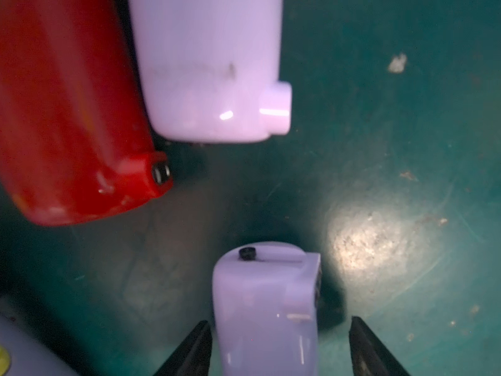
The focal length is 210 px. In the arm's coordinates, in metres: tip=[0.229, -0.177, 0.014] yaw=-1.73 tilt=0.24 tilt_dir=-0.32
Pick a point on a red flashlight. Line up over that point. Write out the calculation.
Red flashlight: at (63, 114)
Going straight down, the gripper lands at: (279, 307)
Offset right in the image: about -0.051 m
Offset up in the image: about 0.078 m
Image right, in the arm's axes = (cos(yaw), sin(yaw)) = (cos(-1.73), sin(-1.73)) = (-0.159, -0.987)
Image up, in the arm's axes = (-sin(yaw), cos(yaw)) = (0.987, -0.159)
Move = offset right * image right + offset up * image up = -0.051 * (-0.159, -0.987) + 0.078 * (0.987, -0.159) = (0.085, 0.038) m
New position = tip + move = (0.229, -0.177) + (0.085, 0.038) = (0.314, -0.139) m
Length of the move = sqrt(0.085^2 + 0.038^2) = 0.093 m
Lined up before moving (within 0.02 m)? 0.093 >= 0.02, so no
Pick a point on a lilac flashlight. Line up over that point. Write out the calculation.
Lilac flashlight: at (265, 309)
Going straight down, the gripper lands at: (279, 307)
Offset right in the image: about -0.005 m
Offset up in the image: about 0.021 m
Image right, in the arm's axes = (cos(yaw), sin(yaw)) = (cos(-1.73), sin(-1.73)) = (-0.159, -0.987)
Image up, in the arm's axes = (-sin(yaw), cos(yaw)) = (0.987, -0.159)
Move = offset right * image right + offset up * image up = -0.005 * (-0.159, -0.987) + 0.021 * (0.987, -0.159) = (0.022, 0.002) m
New position = tip + move = (0.229, -0.177) + (0.022, 0.002) = (0.251, -0.175) m
Length of the move = sqrt(0.022^2 + 0.002^2) = 0.022 m
Lined up before moving (within 0.02 m)? 0.022 >= 0.02, so no
